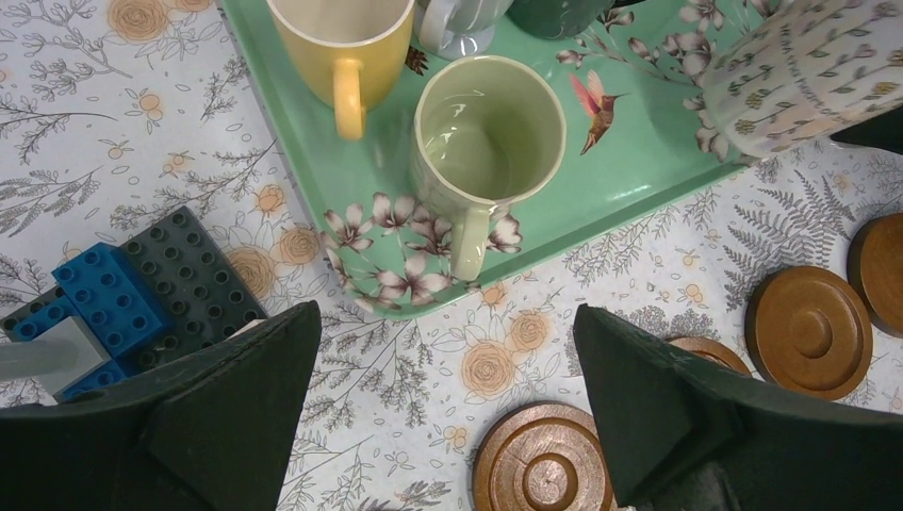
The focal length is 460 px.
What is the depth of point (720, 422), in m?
0.071
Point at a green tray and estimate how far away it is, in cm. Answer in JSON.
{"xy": [662, 154], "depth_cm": 37.2}
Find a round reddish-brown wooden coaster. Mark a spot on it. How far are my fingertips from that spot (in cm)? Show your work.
Where the fingertips would meet: pixel (446, 318), depth ~ 14.9 cm
Round reddish-brown wooden coaster: pixel (875, 247), depth ~ 38.7 cm
Ahead = object depth - fingertip depth = 38.7 - 14.9 = 23.8 cm
Right of the fingertips ~ 36.3 cm
Down from the fingertips ~ -3.0 cm
Total distance = sqrt(ahead**2 + right**2 + down**2) = sqrt(23.8**2 + 36.3**2 + (-3.0)**2) = 43.5 cm
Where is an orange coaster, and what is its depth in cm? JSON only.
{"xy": [807, 316], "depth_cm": 37.3}
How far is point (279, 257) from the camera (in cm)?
31.8
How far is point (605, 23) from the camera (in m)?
0.380
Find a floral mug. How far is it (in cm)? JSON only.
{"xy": [804, 80], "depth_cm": 27.3}
